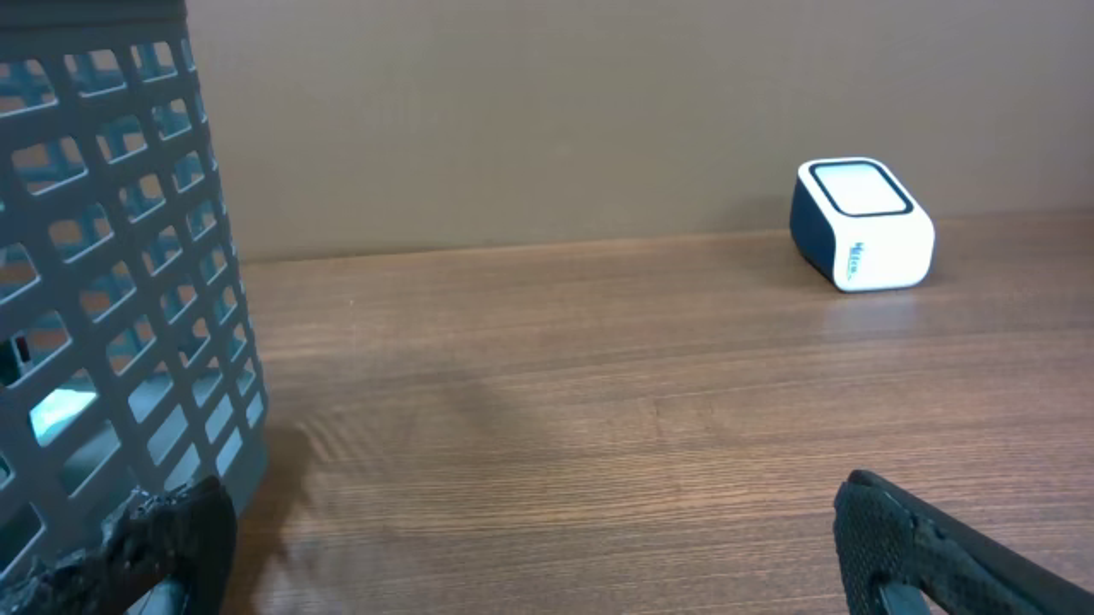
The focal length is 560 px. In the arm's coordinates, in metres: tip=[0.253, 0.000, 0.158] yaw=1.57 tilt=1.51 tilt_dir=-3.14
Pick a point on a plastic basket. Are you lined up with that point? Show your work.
Plastic basket: at (81, 289)
Spot straight below the gripper: below the image
Error right in the image: about -0.155 m
Error up in the image: about 0.094 m
Image right, in the arm's axes = (cos(yaw), sin(yaw)) = (cos(1.57), sin(1.57)) = (0.001, 1.000)
Image up, in the arm's axes = (-sin(yaw), cos(yaw)) = (-1.000, 0.001)
Move = error right * image right + error up * image up = -0.155 * (0.001, 1.000) + 0.094 * (-1.000, 0.001) = (-0.094, -0.155) m
Goal = tip + move = (0.253, 0.000) + (-0.094, -0.155) = (0.159, -0.155) m
Distance to move = sqrt((-0.094)^2 + (-0.155)^2) = 0.181 m
Lined up (within 0.02 m)? 0.181 >= 0.02, so no
